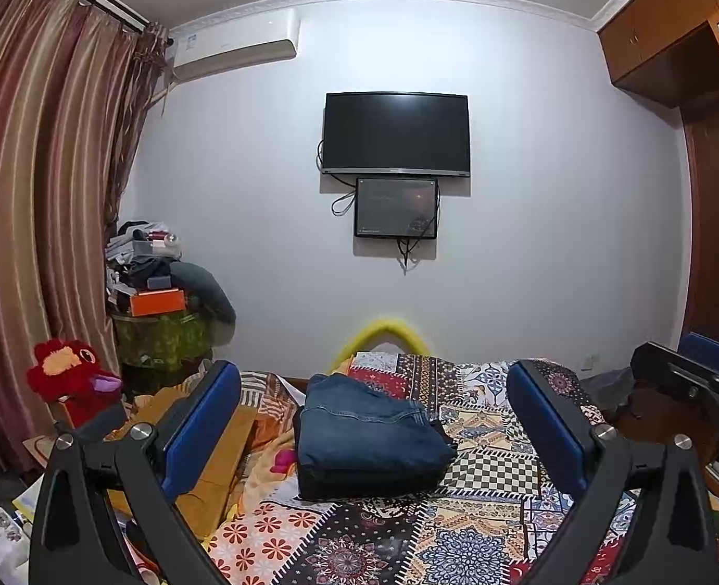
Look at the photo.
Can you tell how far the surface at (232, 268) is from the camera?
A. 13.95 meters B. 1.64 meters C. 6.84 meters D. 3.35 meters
B
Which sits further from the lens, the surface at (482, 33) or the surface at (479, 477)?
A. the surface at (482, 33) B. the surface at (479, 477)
A
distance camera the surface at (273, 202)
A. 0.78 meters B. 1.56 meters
B
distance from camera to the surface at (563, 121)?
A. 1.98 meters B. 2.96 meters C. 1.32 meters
C
